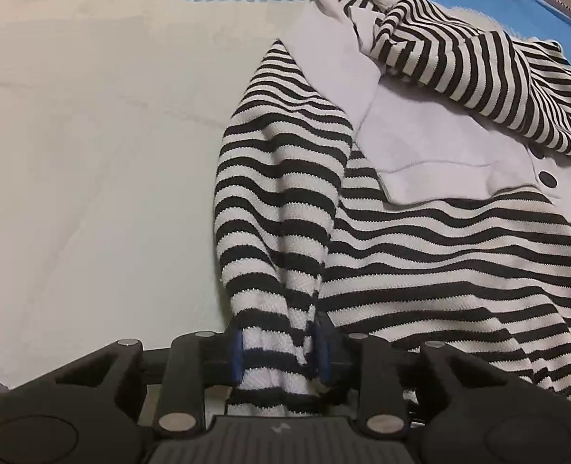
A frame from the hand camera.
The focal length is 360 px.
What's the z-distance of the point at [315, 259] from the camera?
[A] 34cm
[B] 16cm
B
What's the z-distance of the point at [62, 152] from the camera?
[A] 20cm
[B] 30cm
A
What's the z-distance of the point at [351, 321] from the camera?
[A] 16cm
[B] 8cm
A
